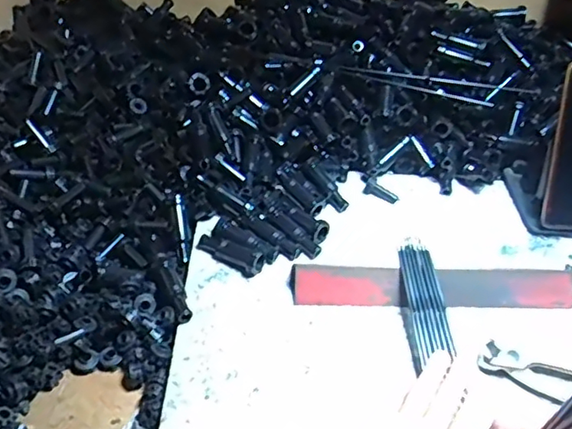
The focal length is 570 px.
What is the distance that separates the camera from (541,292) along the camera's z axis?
53.3 cm

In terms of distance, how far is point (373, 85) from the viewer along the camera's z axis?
0.668 meters

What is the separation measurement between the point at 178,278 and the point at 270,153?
0.644 feet

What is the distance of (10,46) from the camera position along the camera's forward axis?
672 mm

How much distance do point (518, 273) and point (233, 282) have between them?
27.2cm

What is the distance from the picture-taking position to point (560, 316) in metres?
0.528

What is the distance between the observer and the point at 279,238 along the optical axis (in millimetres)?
563

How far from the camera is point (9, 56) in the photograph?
2.137ft

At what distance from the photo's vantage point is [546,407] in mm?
460

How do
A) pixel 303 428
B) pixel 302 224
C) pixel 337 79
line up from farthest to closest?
pixel 337 79 > pixel 302 224 > pixel 303 428

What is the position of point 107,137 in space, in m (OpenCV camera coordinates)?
(-0.187, -0.081, 0.604)

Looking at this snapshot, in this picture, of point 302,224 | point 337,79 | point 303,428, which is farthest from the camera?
point 337,79

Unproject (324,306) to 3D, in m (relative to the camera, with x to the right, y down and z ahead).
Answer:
(0.035, 0.084, 0.518)

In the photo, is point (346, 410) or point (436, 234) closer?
point (346, 410)

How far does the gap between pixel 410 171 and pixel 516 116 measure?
0.145 m

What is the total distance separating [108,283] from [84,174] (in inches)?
5.21

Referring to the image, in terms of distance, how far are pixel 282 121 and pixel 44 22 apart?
33.9 cm

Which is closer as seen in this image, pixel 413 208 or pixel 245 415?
pixel 245 415

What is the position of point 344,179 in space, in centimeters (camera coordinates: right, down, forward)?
(6.9, -4.1, 66.0)

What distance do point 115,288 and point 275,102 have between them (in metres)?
0.267

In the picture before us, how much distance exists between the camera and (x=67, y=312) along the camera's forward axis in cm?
48.4

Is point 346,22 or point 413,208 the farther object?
point 346,22

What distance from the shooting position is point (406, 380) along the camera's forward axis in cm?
46.7
